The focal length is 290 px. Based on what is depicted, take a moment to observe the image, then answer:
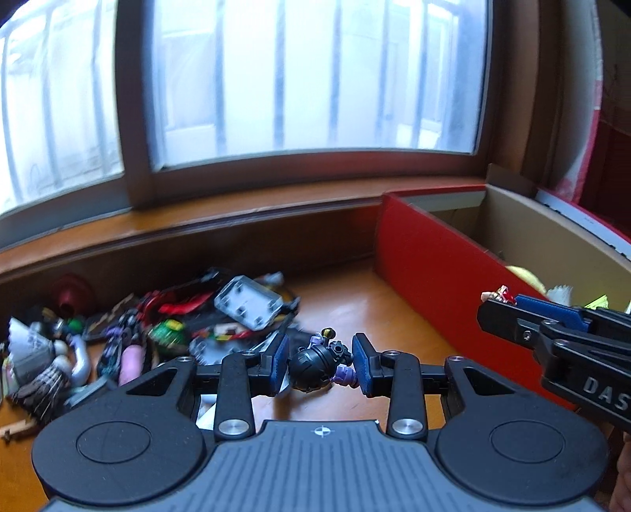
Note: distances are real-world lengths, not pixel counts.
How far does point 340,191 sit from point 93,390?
1.302ft

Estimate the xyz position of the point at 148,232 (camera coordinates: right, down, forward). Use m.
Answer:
(-0.210, -0.045, 0.313)

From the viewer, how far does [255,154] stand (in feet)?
1.370

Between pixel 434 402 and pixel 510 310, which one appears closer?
pixel 510 310

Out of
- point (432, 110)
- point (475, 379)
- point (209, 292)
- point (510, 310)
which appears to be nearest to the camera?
point (475, 379)

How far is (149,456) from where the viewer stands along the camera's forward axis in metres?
0.044

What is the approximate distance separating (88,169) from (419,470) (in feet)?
2.079

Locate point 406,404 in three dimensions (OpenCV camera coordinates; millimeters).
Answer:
(22, 36, 70)

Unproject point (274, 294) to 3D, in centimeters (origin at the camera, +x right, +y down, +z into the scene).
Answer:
(-5.3, 2.8, 32.3)

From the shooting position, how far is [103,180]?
1.167ft

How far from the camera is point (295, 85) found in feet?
1.641

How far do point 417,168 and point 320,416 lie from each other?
0.483 metres

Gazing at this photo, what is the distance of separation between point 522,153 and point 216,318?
671 millimetres

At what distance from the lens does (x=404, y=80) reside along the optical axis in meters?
0.570

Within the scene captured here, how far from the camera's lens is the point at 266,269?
396 mm

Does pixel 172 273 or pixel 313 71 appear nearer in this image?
pixel 172 273

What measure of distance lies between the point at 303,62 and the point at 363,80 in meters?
0.140

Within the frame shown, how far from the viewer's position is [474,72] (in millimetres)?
497

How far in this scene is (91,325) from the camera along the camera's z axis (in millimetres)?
282

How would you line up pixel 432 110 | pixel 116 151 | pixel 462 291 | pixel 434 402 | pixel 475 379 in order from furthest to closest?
pixel 432 110, pixel 116 151, pixel 462 291, pixel 434 402, pixel 475 379

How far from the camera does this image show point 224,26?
1.237 ft

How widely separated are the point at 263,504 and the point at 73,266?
0.386 m

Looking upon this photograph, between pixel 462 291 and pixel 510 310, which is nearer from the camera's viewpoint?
pixel 510 310
